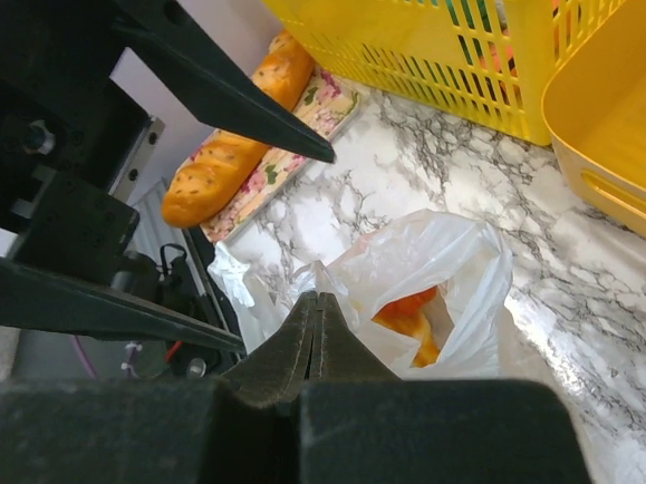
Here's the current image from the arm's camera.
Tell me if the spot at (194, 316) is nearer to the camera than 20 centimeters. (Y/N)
N
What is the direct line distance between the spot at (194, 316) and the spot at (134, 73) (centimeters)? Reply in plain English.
The segment joining the spot at (194, 316) and the spot at (134, 73) has a length of 37.7 centimeters.
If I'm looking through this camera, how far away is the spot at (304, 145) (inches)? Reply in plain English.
The camera is separated from the spot at (304, 145) by 7.5 inches.
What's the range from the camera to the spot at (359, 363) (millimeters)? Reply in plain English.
The spot at (359, 363) sits 86 millimeters from the camera.
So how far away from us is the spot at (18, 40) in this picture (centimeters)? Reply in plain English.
Seen from the camera, the spot at (18, 40) lies at a depth of 14.0 centimeters.
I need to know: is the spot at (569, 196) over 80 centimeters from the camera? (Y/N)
N
